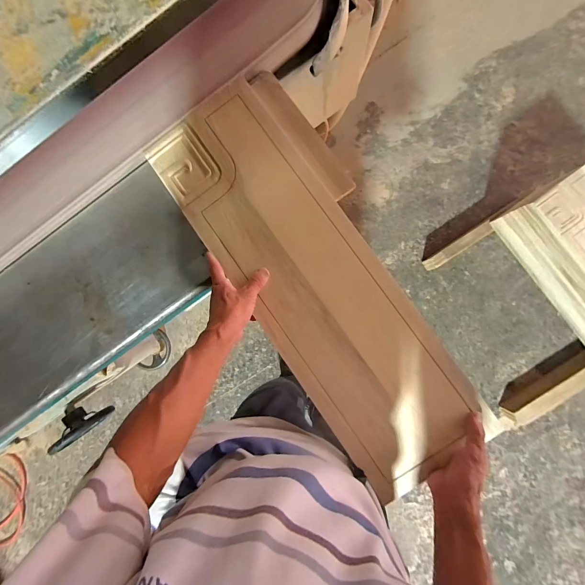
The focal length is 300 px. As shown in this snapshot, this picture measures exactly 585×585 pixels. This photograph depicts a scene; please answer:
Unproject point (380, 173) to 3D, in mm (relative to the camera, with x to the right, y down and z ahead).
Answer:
(382, -517, 1315)

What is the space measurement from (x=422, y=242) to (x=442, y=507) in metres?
1.068

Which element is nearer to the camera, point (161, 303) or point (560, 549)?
point (161, 303)

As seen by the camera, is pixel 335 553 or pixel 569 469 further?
pixel 569 469

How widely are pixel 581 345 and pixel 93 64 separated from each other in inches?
62.29

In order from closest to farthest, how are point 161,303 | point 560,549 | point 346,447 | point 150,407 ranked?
1. point 150,407
2. point 346,447
3. point 161,303
4. point 560,549

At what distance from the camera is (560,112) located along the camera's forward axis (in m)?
1.210

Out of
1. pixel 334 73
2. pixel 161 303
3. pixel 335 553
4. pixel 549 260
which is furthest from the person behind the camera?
pixel 549 260

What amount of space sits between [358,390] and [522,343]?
109.2 cm

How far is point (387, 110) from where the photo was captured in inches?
52.32

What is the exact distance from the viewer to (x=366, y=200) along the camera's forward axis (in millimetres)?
1321

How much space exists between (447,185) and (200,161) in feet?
3.748

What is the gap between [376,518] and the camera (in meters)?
0.359

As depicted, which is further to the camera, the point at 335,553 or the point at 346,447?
the point at 346,447

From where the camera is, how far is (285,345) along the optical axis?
1.596 ft

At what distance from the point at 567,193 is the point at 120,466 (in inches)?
49.42

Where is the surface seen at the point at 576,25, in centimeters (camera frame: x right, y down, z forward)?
(115.8, -109.0, 123.6)

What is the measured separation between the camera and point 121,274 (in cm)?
55.1

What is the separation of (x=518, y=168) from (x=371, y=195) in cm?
59.8

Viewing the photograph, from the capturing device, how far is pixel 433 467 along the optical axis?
0.452m

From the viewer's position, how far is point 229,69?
0.503 meters

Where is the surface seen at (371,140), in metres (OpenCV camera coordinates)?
(0.343, -0.661, 1.317)

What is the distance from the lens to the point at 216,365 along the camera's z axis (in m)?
0.399
